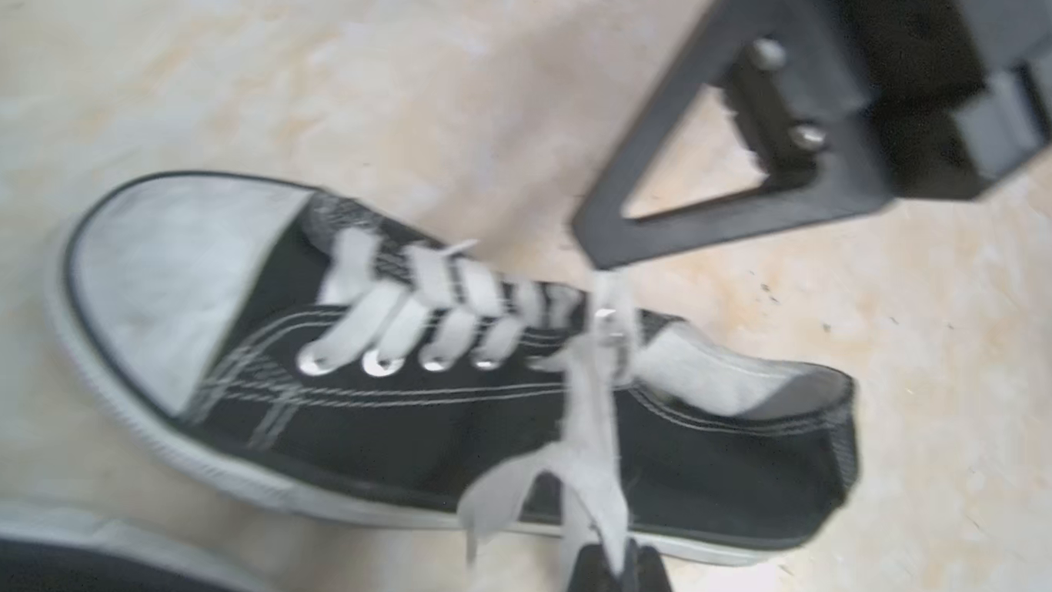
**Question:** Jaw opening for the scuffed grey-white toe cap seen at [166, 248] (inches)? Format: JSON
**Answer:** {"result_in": 2.1}

